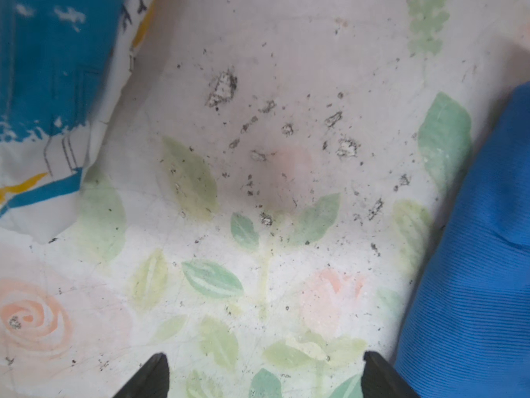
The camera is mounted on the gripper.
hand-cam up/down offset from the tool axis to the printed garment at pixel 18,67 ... up 9 centimetres
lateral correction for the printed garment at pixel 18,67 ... left
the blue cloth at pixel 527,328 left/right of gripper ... right
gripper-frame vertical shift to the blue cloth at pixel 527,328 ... down 3 centimetres
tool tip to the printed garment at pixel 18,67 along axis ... 4 centimetres
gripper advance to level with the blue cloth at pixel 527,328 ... 4 centimetres
